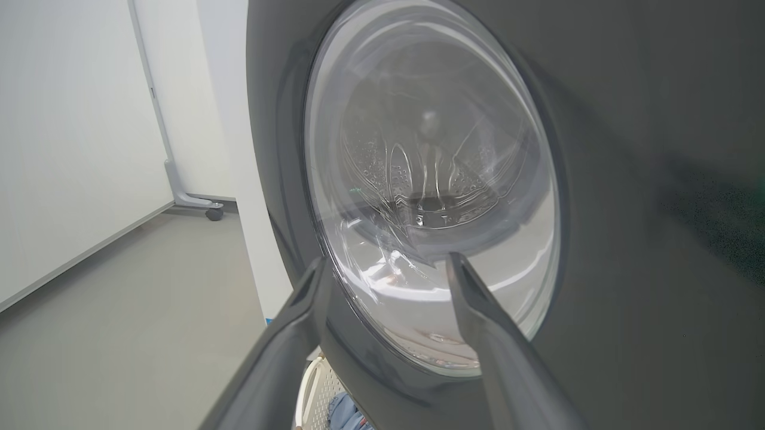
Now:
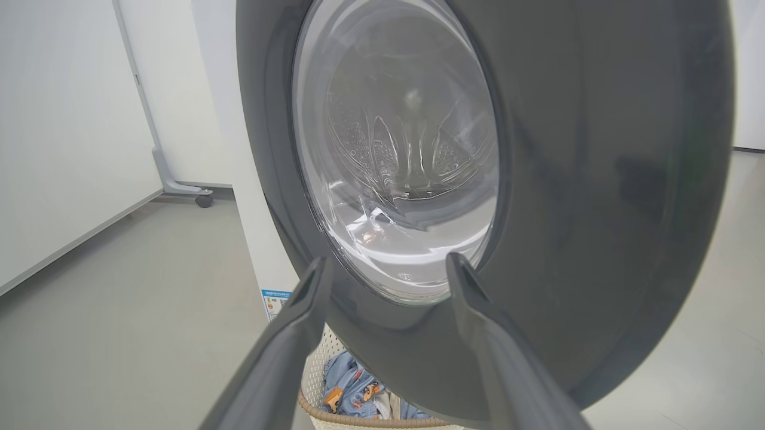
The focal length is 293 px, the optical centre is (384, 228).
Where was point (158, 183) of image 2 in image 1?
[169, 194]
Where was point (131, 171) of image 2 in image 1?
[142, 183]
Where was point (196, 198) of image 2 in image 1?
[206, 211]
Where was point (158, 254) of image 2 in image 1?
[164, 270]
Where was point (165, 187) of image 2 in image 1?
[176, 199]
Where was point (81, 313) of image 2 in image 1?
[82, 331]
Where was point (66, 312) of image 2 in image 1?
[68, 330]
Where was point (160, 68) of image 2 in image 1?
[175, 81]
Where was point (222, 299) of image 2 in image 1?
[225, 321]
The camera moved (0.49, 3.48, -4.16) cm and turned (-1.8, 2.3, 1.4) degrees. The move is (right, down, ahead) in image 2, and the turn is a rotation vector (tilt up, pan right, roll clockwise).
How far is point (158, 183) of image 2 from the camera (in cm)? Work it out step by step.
In image 1: (169, 194)
Lens distortion: small
Corrected for the turn = (169, 194) rotated by (1.8, -2.3, -1.4) degrees = (149, 189)
Shift in x = 149 − 158 = -9 px, too small to triangulate
Depth ≈ 107.4 cm
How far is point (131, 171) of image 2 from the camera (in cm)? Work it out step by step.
In image 1: (142, 183)
Lens distortion: too large to triangulate
Depth ≈ 95.3 cm
